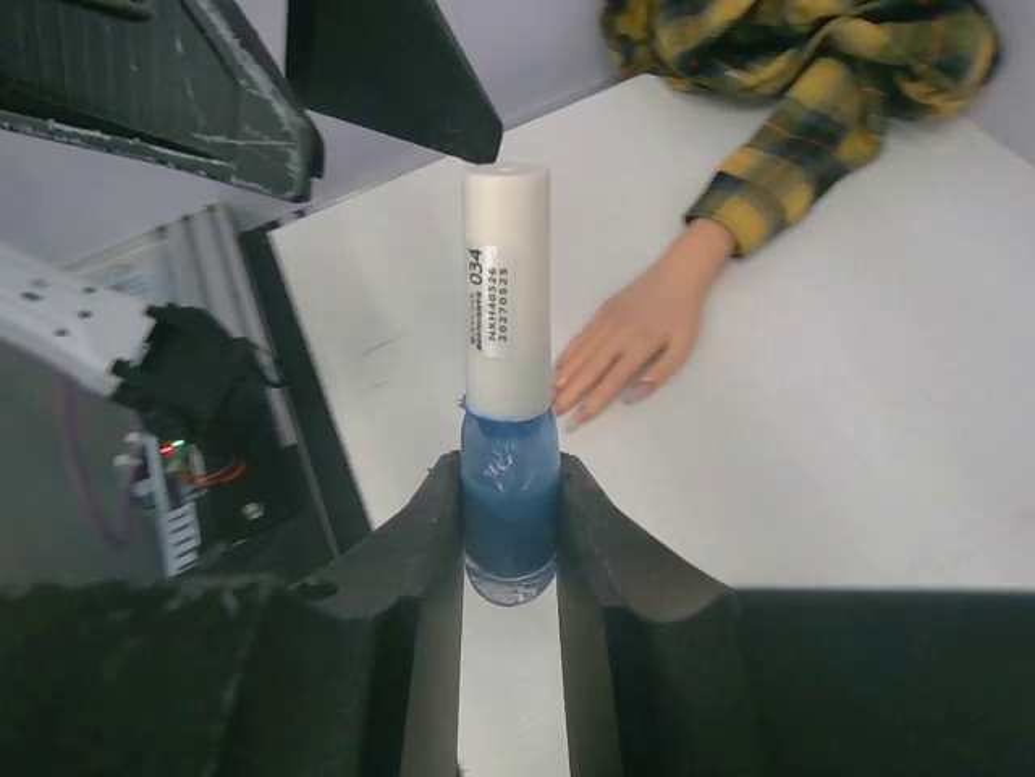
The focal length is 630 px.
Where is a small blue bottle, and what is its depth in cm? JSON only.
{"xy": [508, 436], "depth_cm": 11.5}
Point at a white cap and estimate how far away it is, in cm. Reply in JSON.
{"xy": [505, 195], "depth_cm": 10.1}
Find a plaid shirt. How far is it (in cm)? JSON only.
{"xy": [849, 65], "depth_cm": 61.0}
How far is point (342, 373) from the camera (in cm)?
58.5
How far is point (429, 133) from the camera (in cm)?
19.3
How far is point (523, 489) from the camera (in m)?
0.119
